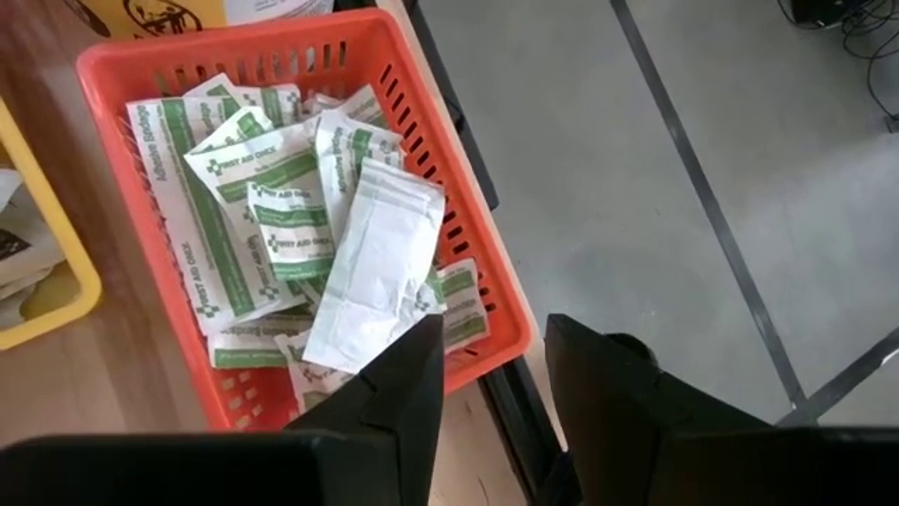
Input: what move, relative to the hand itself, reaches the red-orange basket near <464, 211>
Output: 0.8 cm to the left, 0.6 cm up and 8.3 cm forward in the hand's frame.
